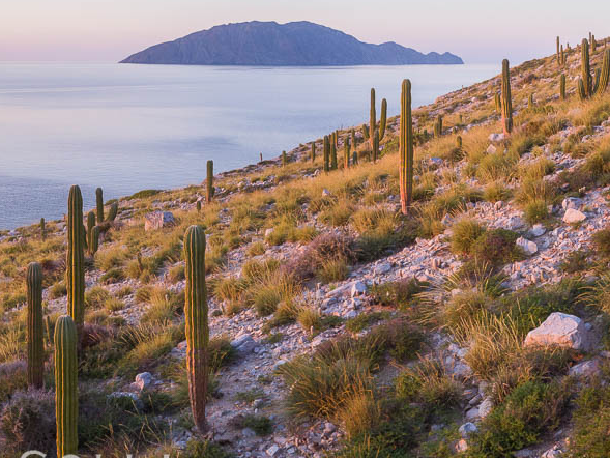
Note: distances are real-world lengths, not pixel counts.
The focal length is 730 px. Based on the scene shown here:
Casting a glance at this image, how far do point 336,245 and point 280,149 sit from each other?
5411 centimetres

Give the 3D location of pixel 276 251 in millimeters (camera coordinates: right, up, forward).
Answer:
(-553, -473, 15682)

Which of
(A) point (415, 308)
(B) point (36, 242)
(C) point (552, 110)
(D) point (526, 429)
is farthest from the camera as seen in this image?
(B) point (36, 242)

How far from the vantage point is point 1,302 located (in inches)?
748

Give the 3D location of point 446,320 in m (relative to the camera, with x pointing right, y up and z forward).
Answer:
(1.78, -1.14, 8.93)

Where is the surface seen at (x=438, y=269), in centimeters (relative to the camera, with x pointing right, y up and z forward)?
(208, -63, 1110)

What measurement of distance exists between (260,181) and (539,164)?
18485 mm

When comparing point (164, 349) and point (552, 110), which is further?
point (552, 110)

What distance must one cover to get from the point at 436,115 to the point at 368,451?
3028 centimetres

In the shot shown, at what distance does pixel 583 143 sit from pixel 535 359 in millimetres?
7847

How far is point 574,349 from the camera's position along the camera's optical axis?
23.6 feet

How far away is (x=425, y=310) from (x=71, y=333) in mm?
4264

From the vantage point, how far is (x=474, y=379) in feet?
25.0

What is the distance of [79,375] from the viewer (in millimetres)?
11086

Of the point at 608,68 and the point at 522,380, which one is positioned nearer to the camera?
the point at 522,380

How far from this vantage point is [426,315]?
9.42 metres

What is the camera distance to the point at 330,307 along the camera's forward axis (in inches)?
434

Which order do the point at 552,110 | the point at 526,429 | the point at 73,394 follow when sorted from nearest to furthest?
the point at 526,429 → the point at 73,394 → the point at 552,110

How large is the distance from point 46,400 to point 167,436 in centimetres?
175

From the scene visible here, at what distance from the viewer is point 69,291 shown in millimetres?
11338

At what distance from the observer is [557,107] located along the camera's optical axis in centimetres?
1990

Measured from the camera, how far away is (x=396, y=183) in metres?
17.6
